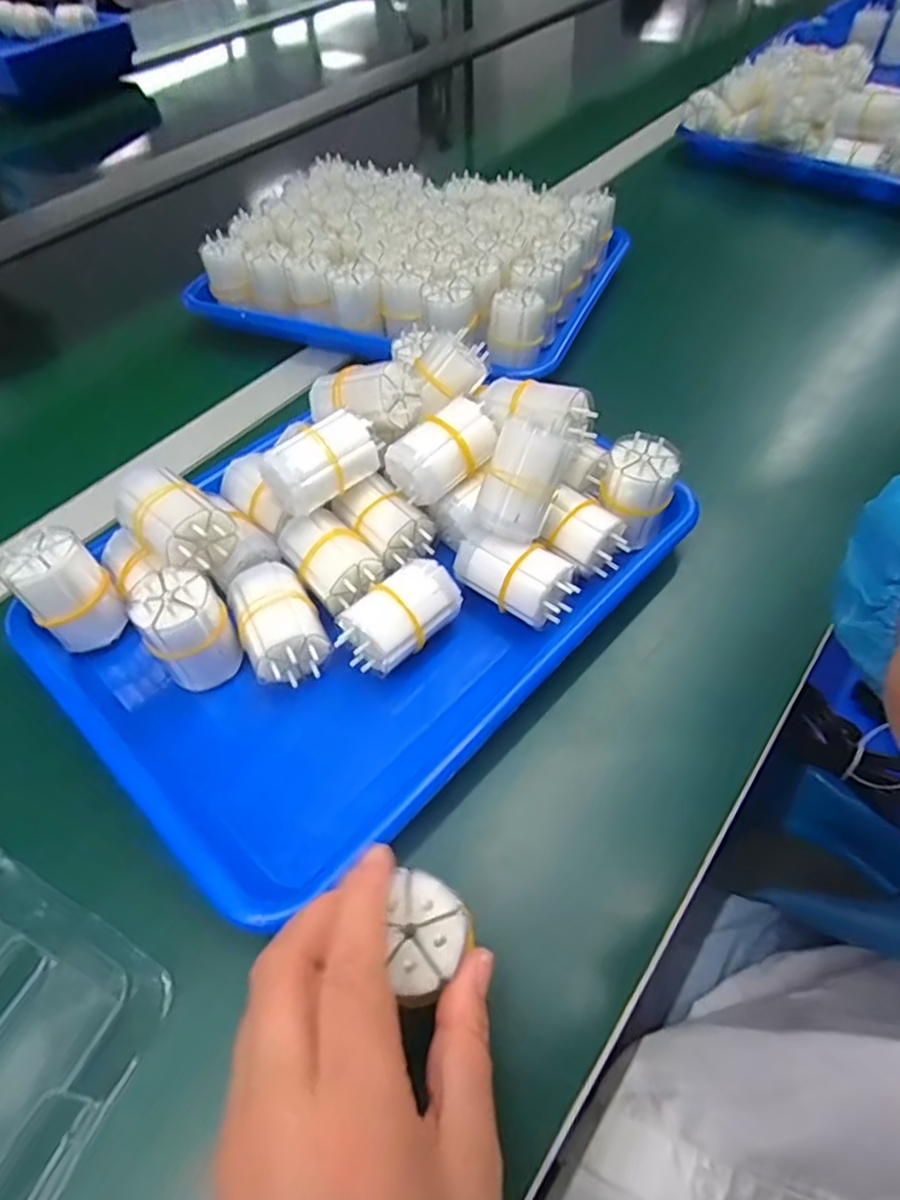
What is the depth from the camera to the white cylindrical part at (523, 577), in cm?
34.8
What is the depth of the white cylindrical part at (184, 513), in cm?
33.9
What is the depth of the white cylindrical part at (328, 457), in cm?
36.1
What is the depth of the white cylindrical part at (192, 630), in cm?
33.1
